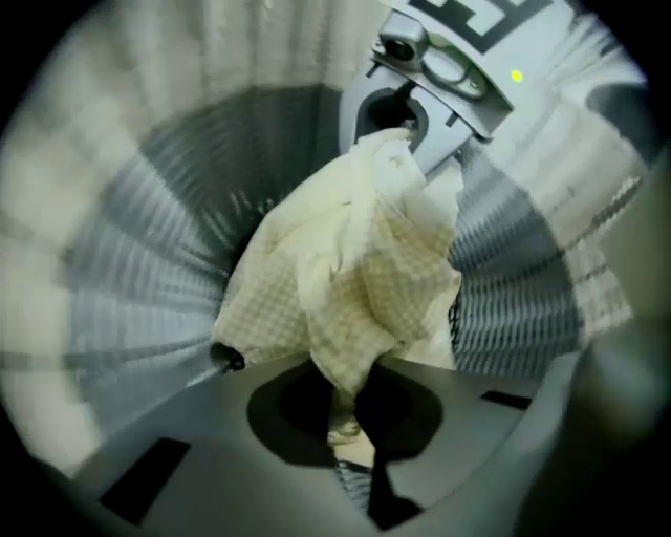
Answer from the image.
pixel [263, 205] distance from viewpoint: 19 cm
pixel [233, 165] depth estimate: 11 cm
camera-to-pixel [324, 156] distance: 20 cm
